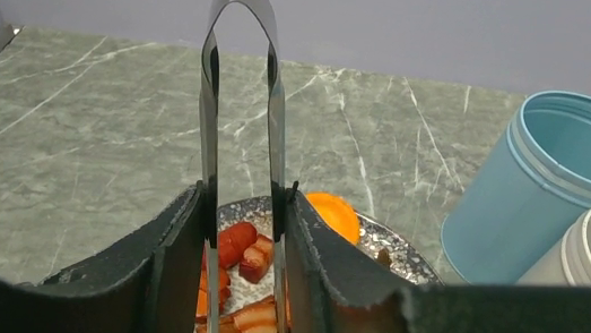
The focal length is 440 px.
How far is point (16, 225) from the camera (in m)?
0.394
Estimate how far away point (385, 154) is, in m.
0.504
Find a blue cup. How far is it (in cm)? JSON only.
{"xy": [503, 229], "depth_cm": 34.7}
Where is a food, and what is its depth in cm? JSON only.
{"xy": [335, 210], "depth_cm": 39.4}
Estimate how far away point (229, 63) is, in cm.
59.6
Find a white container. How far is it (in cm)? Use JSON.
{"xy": [588, 257], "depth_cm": 24.4}
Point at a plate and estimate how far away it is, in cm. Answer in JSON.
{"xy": [409, 265], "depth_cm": 38.5}
